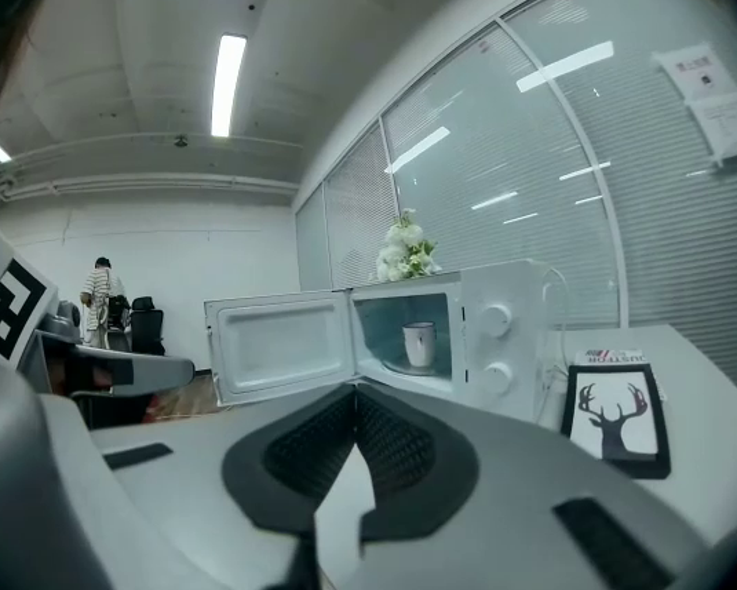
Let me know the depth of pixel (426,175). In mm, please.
1118 mm
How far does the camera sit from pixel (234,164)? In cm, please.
245.0 cm
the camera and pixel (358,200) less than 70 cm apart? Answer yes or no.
no
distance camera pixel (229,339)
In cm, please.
40.3 cm
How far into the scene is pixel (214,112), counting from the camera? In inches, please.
49.1 in
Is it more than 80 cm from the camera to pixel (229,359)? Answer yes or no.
no
